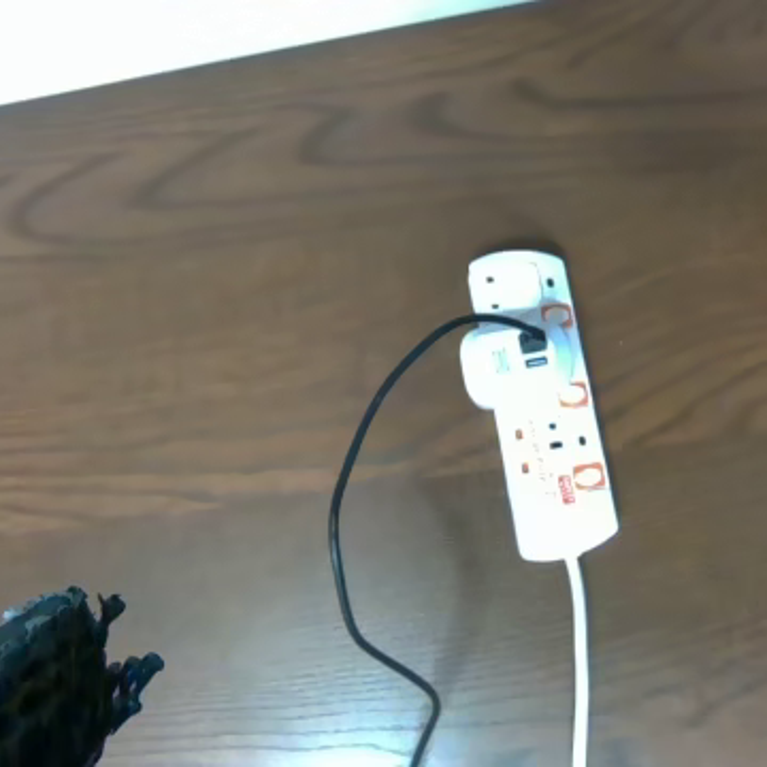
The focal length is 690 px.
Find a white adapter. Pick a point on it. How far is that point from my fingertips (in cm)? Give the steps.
Where the fingertips would meet: at (426, 634), depth ~ 9.5 cm
White adapter: at (527, 380), depth ~ 42.8 cm
Forward = object depth - fingertip depth = 42.8 - 9.5 = 33.3 cm
Right of the fingertips ~ 6.1 cm
Down from the fingertips ~ -3.5 cm
Distance = sqrt(forward**2 + right**2 + down**2) = sqrt(33.3**2 + 6.1**2 + (-3.5)**2) = 34.0 cm
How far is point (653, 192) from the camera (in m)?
0.502
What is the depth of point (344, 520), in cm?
48.3
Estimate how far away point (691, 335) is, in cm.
48.3
